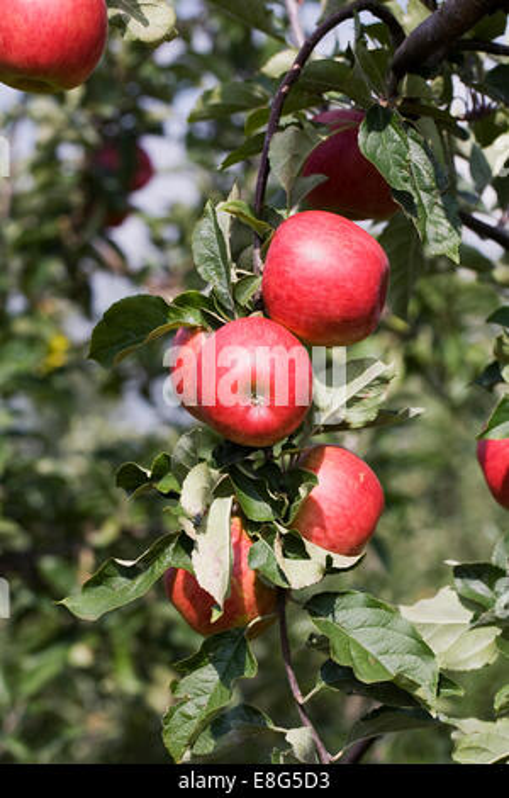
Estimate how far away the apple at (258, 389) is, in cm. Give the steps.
Edges: (250, 316), (250, 447)
Real size ≈ 7.5 cm
Size in pixels = 447 − 316 = 131 px
Focal length ≈ 1950 px
Depth = focal length × real size / size in pixels = 1950 × 7.5 / 131 = 111.6 cm
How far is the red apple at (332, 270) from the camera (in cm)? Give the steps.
Edges: (325, 212), (325, 347)
Real size ≈ 7.9 cm
Size in pixels = 347 − 212 = 135 px
Depth = focal length × real size / size in pixels = 1950 × 7.9 / 135 = 114.1 cm
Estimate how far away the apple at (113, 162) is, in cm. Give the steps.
Edges: (103, 144), (150, 182)
Real size ≈ 7.3 cm
Size in pixels = √((150 − 103)² + (182 − 144)²) = 60 px
Depth = focal length × real size / size in pixels = 1950 × 7.3 / 60 = 237.2 cm
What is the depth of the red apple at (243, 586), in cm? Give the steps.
Edges: (173, 605), (251, 540)
Real size ≈ 6.1 cm
Size in pixels = √((251 − 173)² + (605 − 540)²) = 102 px
Depth = focal length × real size / size in pixels = 1950 × 6.1 / 102 = 116.6 cm
